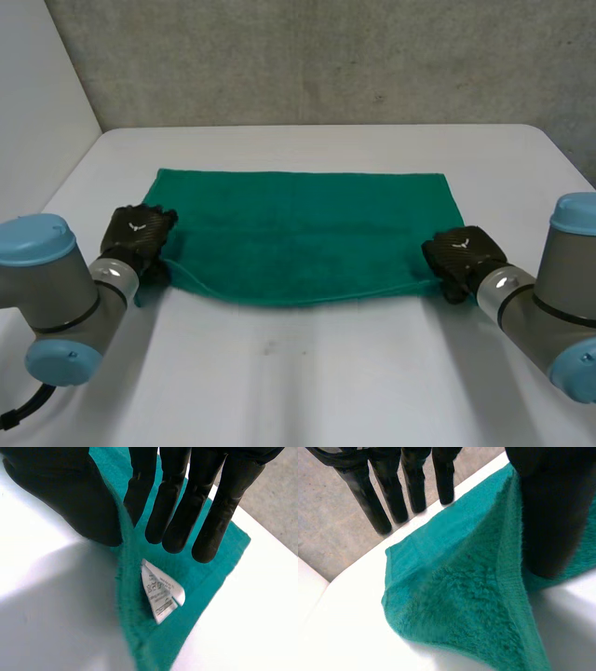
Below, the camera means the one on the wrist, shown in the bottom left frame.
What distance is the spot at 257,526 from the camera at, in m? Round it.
0.54 metres
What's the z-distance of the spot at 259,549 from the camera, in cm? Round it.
45 centimetres
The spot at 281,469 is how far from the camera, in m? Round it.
0.51 metres
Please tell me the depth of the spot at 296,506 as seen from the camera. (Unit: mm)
514 millimetres
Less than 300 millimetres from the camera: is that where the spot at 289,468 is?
nope
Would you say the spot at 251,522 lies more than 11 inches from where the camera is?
yep
